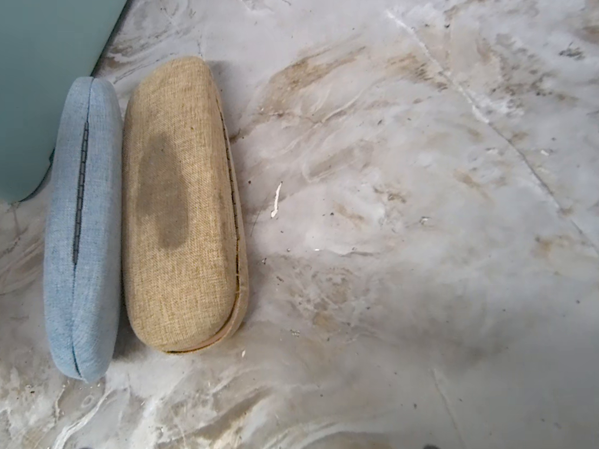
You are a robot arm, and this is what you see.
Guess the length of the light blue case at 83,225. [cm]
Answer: 15.1 cm
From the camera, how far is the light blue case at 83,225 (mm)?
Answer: 174 mm
